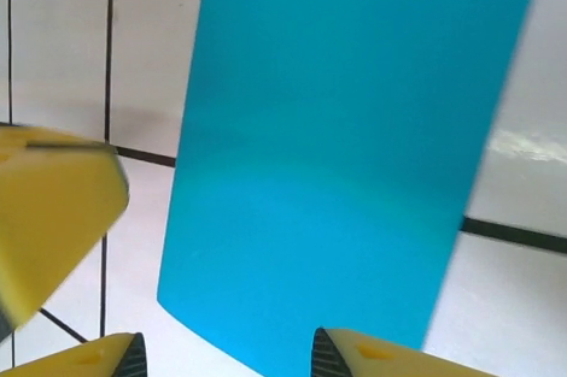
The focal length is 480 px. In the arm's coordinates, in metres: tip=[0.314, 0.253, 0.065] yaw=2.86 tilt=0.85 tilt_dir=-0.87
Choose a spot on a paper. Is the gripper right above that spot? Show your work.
Paper: at (352, 115)
Going straight down, the gripper lands at: (363, 295)
Gap right in the image ~ -0.002 m
Gap up in the image ~ 0.049 m
Image right, in the arm's axes = (cos(yaw), sin(yaw)) = (cos(2.86), sin(2.86)) = (-0.961, 0.278)
Image up, in the arm's axes = (-sin(yaw), cos(yaw)) = (-0.278, -0.961)
Move = gap right * image right + gap up * image up = -0.002 * (-0.961, 0.278) + 0.049 * (-0.278, -0.961) = (-0.012, -0.048) m
New position = tip + move = (0.314, 0.253) + (-0.012, -0.048) = (0.302, 0.205) m
Distance to move = sqrt((-0.012)**2 + (-0.048)**2) = 0.049 m
Lined up (within 0.02 m)? 0.049 >= 0.02, so no
